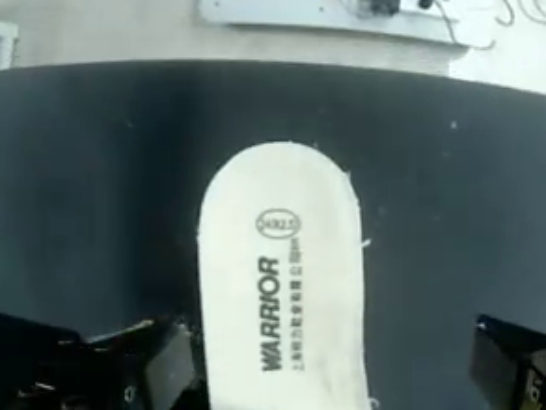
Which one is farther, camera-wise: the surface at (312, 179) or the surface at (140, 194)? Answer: the surface at (140, 194)
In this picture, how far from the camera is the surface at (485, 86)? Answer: 0.308 m
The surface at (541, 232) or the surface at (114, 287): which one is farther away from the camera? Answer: the surface at (114, 287)
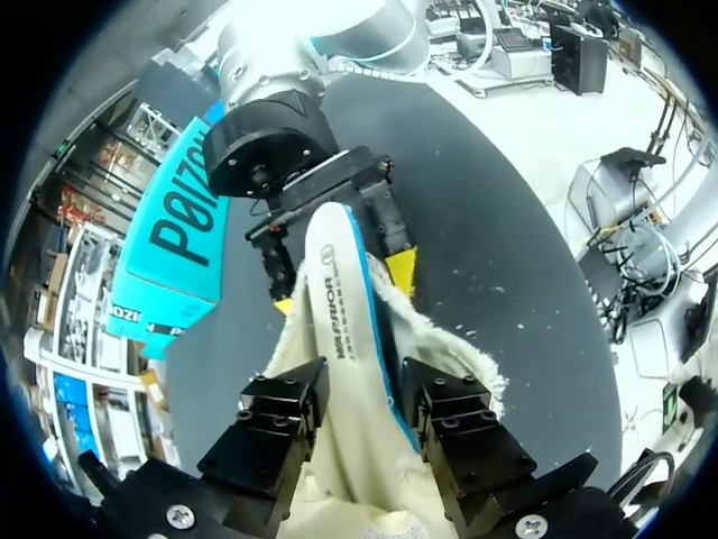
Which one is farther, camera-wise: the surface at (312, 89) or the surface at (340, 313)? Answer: the surface at (312, 89)
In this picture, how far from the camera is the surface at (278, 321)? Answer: 0.221 m
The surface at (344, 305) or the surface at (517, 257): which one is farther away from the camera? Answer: the surface at (517, 257)
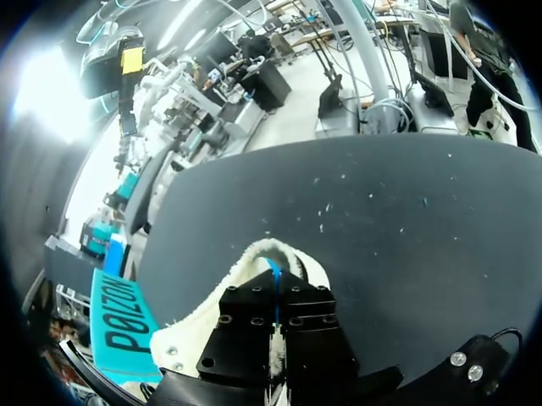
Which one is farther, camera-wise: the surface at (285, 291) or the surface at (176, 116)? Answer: the surface at (176, 116)
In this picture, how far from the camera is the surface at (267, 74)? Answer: 1.620 m
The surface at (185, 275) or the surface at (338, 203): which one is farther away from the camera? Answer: the surface at (185, 275)
